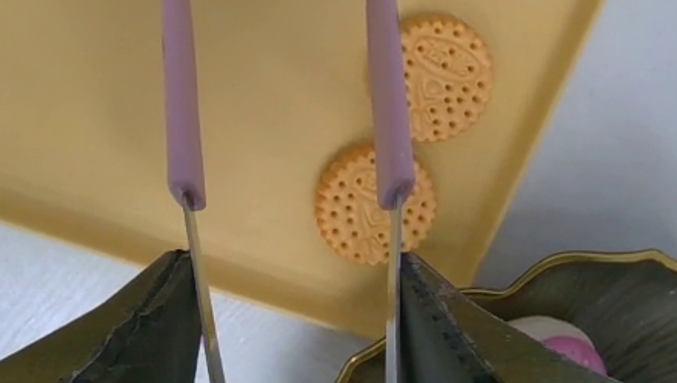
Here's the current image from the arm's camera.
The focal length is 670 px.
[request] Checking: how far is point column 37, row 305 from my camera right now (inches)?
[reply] Maybe 10.1 inches.
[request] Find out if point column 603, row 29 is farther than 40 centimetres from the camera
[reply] no
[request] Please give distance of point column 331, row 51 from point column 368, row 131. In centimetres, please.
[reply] Close to 3.5 centimetres.
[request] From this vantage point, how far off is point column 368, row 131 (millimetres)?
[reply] 270 millimetres.
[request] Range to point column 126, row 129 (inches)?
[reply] Around 9.8 inches.
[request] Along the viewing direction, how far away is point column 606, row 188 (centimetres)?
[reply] Maybe 30.2 centimetres.
